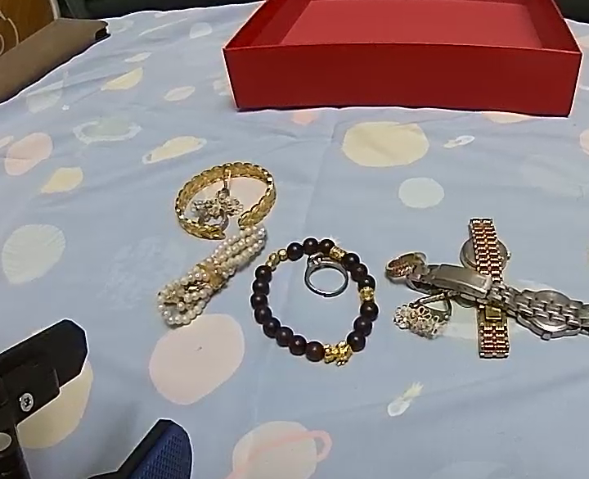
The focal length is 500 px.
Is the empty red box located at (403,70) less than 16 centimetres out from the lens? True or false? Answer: False.
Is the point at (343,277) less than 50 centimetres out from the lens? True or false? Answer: True.
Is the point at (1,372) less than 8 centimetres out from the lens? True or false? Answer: False.
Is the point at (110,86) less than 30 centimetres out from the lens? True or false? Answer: False.
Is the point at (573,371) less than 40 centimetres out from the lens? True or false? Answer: True.
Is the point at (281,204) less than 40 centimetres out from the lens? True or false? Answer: True.
